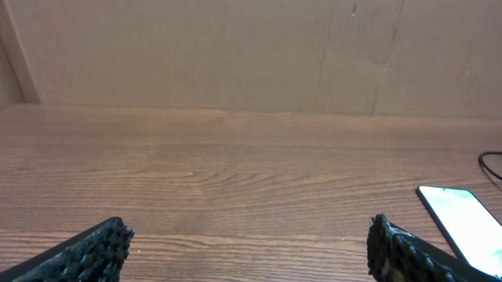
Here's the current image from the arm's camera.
Along the tool axis, the phone sits beyond the tool tip by 0.165 m.
The side-to-side move that centers the gripper on the phone is 0.272 m to the right.
